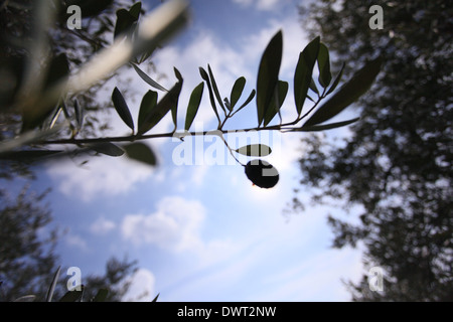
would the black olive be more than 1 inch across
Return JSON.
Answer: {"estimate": false}
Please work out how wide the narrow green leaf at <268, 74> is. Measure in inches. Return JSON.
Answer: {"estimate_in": 0.4}
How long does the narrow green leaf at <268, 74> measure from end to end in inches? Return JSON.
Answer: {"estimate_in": 2.0}
